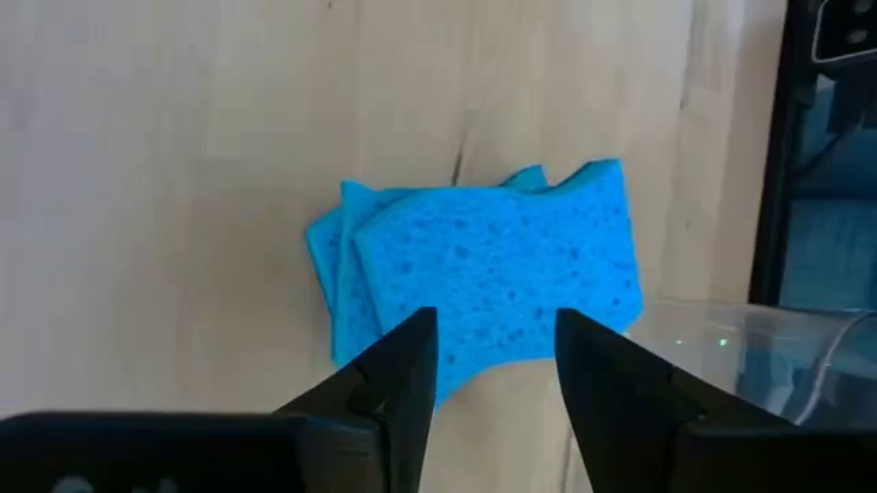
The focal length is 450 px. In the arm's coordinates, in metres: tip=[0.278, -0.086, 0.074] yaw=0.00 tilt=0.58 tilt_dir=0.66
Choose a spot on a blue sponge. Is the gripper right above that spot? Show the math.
Blue sponge: at (363, 203)
Where the gripper would land: (371, 295)
Gap right in the image ≈ -0.015 m
Gap up in the image ≈ 0.035 m
Image right, in the arm's axes = (cos(yaw), sin(yaw)) = (cos(0.00), sin(0.00)) = (1.000, 0.000)
Image up, in the arm's axes = (-sin(yaw), cos(yaw)) = (0.000, 1.000)
Move = gap right × image right + gap up × image up = -0.015 × (1.000, 0.000) + 0.035 × (0.000, 1.000) = (-0.015, 0.035) m
Goal = tip + move = (0.278, -0.086) + (-0.015, 0.035) = (0.263, -0.051) m
Length of the move = √((-0.015)² + 0.035²) = 0.038 m
Lined up (within 0.02 m)? 0.038 ≥ 0.02, so no
